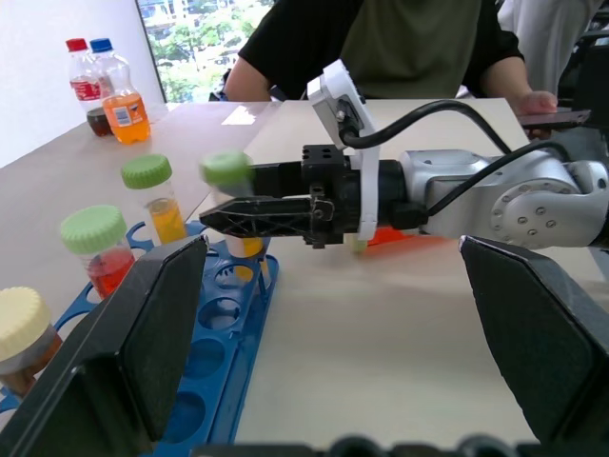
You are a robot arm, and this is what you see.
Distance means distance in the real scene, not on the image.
1. How far is pixel (236, 123) located from pixel (587, 270)?
Approximately 568 mm.
2. How long would a straight line from pixel (588, 344) to pixel (426, 52) be?
Approximately 852 mm.
3. Let me know the depth of pixel (364, 227).
Approximately 247 mm.
4. Going by depth from the camera, is pixel (588, 344) the nearer one relative to pixel (29, 371)?
Yes.
5. What is the distance between pixel (457, 66) and pixel (364, 227), measured point to point?
Approximately 733 mm.
